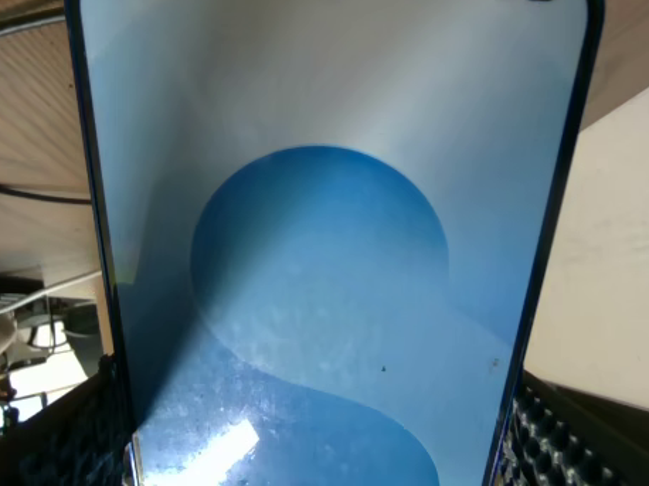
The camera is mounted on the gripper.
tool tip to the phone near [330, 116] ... 0.06 meters.
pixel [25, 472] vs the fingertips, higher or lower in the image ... Lower.
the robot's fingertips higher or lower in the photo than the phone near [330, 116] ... Lower.
